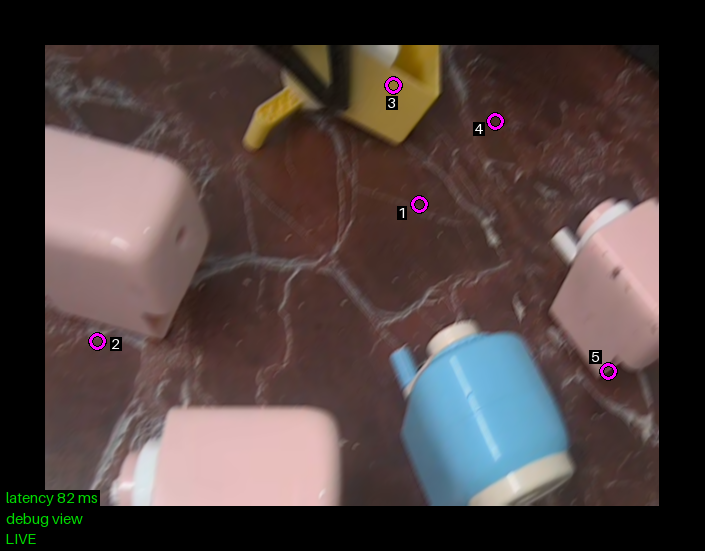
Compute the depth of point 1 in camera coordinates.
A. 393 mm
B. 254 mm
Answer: A
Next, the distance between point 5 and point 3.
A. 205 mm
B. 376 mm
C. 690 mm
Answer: A
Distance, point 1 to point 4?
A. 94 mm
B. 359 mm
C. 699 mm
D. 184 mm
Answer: A
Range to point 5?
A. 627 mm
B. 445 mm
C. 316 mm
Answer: C
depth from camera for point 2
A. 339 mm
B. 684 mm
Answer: A
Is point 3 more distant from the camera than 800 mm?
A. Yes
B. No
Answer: B
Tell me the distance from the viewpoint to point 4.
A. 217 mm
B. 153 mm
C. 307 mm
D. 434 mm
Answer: D
